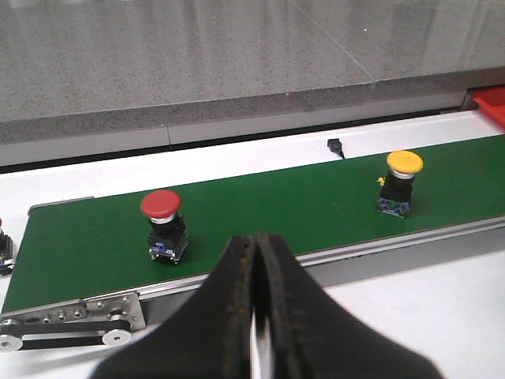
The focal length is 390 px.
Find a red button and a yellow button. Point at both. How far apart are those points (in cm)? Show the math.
Red button: pixel (162, 203), depth ~ 37.9 cm
Yellow button: pixel (405, 162), depth ~ 42.7 cm
Difference in the image plane ~ 26.0 cm
Depth difference = 42.7 - 37.9 = 4.8 cm
Total distance = sqrt(difference in the image plane**2 + depth difference**2) = sqrt(26.0**2 + 4.8**2) = 26.4 cm
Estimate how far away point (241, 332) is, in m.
0.068
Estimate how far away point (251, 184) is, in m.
0.514
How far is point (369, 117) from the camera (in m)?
0.749
